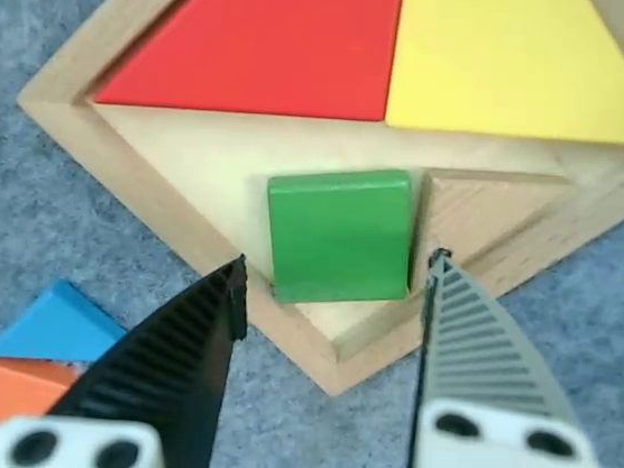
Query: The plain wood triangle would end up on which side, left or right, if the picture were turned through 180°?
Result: left
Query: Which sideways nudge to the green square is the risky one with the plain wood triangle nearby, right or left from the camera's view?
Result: right
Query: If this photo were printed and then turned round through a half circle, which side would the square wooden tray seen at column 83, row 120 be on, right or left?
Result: right
